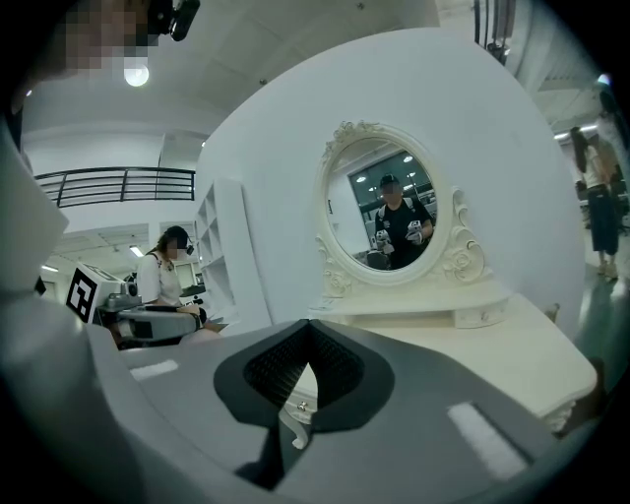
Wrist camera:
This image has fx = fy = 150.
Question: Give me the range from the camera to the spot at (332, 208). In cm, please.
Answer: 68.4 cm, roughly.

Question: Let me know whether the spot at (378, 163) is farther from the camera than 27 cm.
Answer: yes

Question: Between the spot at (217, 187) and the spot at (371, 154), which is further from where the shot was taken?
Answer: Farther: the spot at (217, 187)

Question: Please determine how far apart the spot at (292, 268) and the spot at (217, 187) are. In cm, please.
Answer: My estimate is 91.9 cm.

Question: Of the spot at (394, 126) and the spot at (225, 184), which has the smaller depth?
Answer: The spot at (394, 126), it seems.

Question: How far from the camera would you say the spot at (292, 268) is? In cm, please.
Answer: Estimated at 91.6 cm.

